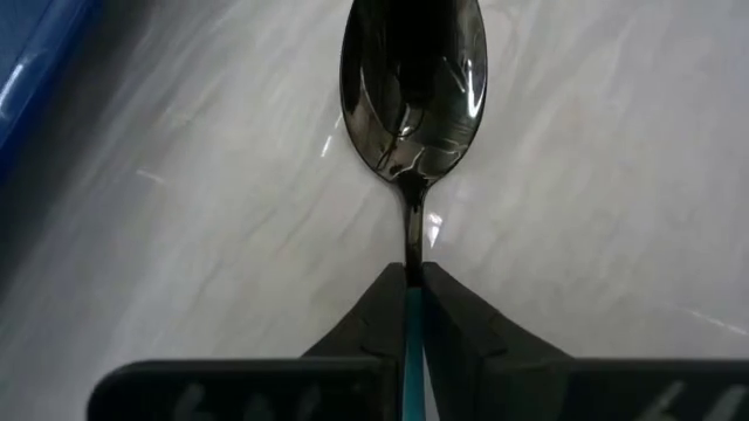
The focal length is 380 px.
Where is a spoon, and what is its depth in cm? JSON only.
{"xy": [414, 40], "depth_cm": 10.9}
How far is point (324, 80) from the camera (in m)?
0.124
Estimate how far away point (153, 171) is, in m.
0.122
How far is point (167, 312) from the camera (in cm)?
12.0
